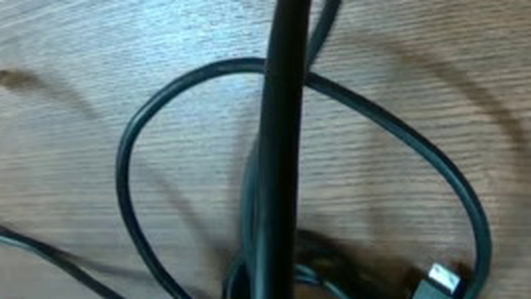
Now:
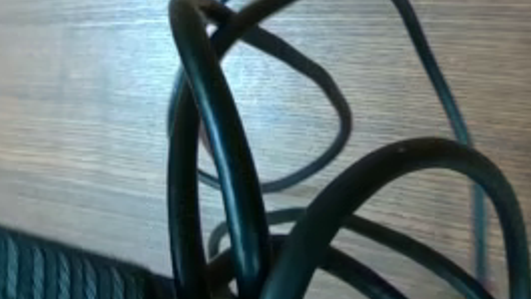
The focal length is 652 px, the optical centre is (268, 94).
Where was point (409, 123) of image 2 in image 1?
[128, 99]
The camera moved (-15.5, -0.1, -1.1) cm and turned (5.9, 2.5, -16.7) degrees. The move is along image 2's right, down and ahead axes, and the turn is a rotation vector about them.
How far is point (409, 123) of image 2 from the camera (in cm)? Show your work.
In image 1: (128, 99)
Lens distortion: small
With the camera's turn undone = (128, 99) rotated by (-5.9, -2.5, 16.7) degrees = (93, 121)
Parallax in x = 93 - 409 = -316 px
Pixels from centre = 93 - 268 = -175 px
Depth = (focal length * move right - pixels from centre * move ahead) / parallax = (652 * (-15.5) - (-175) * (-1.1)) / (-316) = (-10106 - 192.5) / (-316) = -10298.5 / (-316) = 32.6 cm
